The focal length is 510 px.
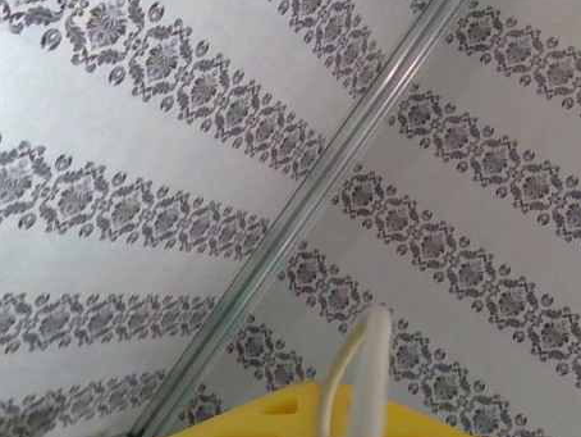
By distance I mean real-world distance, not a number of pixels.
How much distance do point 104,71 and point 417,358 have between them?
49.2cm

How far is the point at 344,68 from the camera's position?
2.015 feet

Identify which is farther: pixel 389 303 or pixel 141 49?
pixel 389 303

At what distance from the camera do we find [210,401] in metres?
0.756

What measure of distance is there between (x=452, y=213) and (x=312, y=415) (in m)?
0.604

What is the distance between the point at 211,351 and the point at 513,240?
44.5 centimetres

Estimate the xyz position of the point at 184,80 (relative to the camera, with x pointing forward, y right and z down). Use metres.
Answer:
(0.441, -0.090, -0.119)

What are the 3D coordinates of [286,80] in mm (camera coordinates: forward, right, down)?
(544, -4, -148)

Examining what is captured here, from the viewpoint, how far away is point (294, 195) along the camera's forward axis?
708mm

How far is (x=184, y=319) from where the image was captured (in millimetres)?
689

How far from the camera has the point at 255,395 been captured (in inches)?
28.64

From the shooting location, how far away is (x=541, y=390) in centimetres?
57.5

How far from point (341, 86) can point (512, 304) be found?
343 mm

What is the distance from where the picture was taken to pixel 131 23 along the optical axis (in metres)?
0.371

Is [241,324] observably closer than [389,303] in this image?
No

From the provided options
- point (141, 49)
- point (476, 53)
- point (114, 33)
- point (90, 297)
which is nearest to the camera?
point (114, 33)

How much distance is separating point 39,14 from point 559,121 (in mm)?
564

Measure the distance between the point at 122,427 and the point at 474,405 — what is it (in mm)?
496

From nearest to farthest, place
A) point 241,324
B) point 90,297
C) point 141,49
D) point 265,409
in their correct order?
point 265,409
point 141,49
point 90,297
point 241,324

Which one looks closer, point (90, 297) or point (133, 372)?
point (90, 297)

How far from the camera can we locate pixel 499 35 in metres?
0.645

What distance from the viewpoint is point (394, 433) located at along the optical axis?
71 millimetres

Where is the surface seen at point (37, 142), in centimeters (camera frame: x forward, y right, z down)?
(37.2, -18.2, -5.4)
